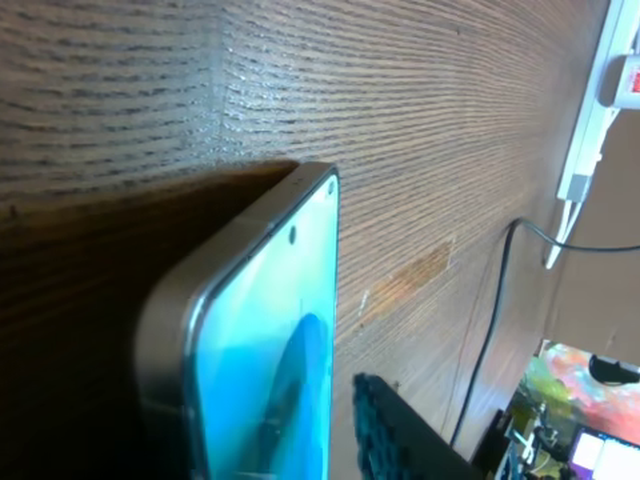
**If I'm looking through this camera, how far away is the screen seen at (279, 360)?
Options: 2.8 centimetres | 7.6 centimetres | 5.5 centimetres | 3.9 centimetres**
7.6 centimetres

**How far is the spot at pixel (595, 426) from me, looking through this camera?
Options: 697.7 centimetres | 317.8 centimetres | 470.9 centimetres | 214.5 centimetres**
214.5 centimetres

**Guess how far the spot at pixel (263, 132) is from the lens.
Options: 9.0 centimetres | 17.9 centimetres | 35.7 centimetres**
9.0 centimetres

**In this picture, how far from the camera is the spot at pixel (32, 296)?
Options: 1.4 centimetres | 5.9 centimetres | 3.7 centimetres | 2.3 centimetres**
5.9 centimetres

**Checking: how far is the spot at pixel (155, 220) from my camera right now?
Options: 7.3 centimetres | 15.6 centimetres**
7.3 centimetres

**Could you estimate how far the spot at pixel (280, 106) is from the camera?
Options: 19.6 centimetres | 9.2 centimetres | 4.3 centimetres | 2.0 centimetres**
9.2 centimetres

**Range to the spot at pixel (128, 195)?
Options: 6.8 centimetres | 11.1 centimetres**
6.8 centimetres

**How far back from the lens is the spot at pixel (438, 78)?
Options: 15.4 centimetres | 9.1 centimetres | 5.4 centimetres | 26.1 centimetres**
15.4 centimetres

